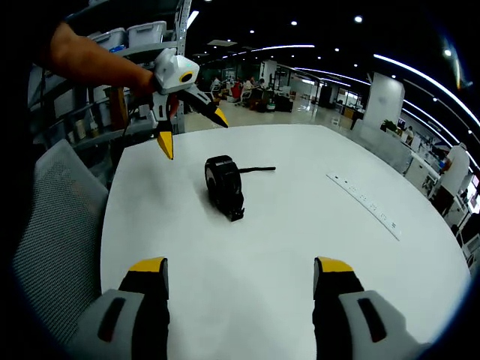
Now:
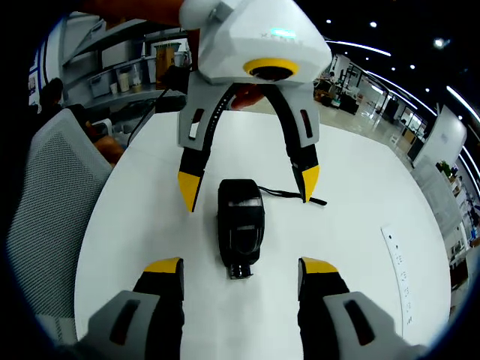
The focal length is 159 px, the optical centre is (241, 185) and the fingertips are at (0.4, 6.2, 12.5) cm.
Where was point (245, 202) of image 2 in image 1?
[225, 161]
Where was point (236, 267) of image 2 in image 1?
[232, 211]
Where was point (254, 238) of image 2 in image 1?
[236, 183]
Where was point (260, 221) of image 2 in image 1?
[237, 172]
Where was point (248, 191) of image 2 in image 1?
[225, 157]
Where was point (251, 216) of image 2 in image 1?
[232, 166]
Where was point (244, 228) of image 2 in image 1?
[229, 173]
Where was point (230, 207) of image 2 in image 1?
[217, 166]
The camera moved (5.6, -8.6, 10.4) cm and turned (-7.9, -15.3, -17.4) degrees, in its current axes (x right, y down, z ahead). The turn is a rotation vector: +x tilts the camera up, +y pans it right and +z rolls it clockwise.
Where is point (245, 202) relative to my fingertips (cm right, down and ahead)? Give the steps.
Same point in image 1: (225, 161)
Lens distortion: small
With the camera's turn undone = (225, 161) rotated by (7.9, 15.3, 17.4) degrees = (279, 140)
Disparity in y = 140 − 202 = -62 px
Pixels from centre = 140 − 185 = -45 px
Depth = (focal length × move down − pixels from centre × move ahead) / disparity = (159 × (-8.6) − (-45) × 10.4) / (-62) = (-1367.4 − (-468)) / (-62) = -899.4 / (-62) = 14.5 cm
Right of the camera = (x − centre x) × depth / focal length = (245 − 241) × 14.5 / 159 = 0.4 cm
Down from the camera = (y − centre y) × depth / focal length = (202 − 185) × 14.5 / 159 = 1.6 cm
Offset = (right, down, depth) − fingertips = (0.4, 1.6, 14.5) − (0.4, 6.2, 12.5) = (0.0, -4.6, 2.0) cm
Would closing now pinch that exact spot? no
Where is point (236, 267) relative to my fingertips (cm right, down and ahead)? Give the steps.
Same point in image 1: (232, 211)
Lens distortion: too large to triangulate
Estimated depth ≈ 16.2 cm
Right of the camera ≈ -0.5 cm
Down from the camera ≈ 9.1 cm
Offset = (right, down, depth) − fingertips = (-0.5, 9.1, 16.2) − (0.4, 6.2, 12.5) = (-0.9, 2.9, 3.7) cm
Would closing now pinch that exact spot? no
